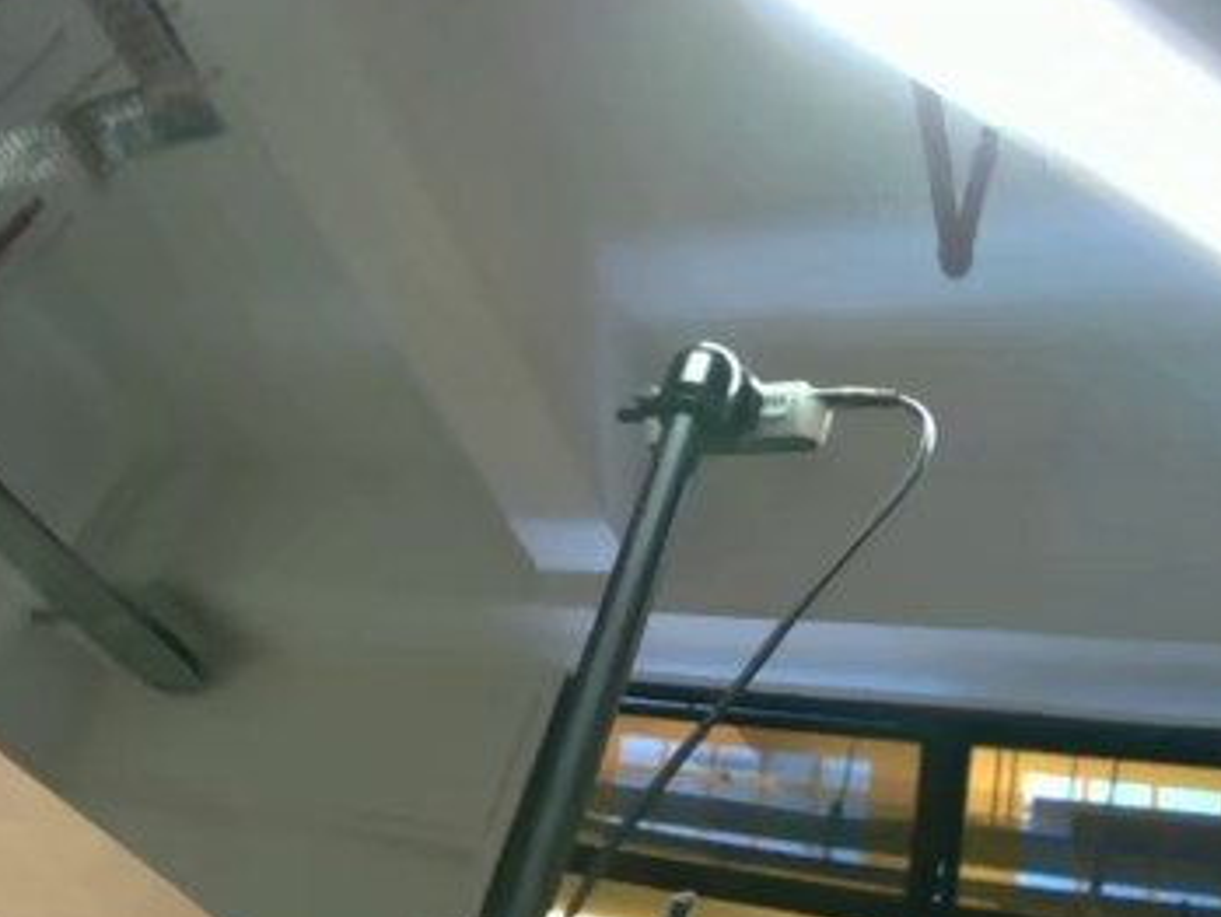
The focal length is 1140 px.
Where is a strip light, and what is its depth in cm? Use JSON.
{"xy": [1019, 33], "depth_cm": 130.8}
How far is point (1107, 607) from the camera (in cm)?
270.8
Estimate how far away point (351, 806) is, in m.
3.73
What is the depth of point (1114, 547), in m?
2.71
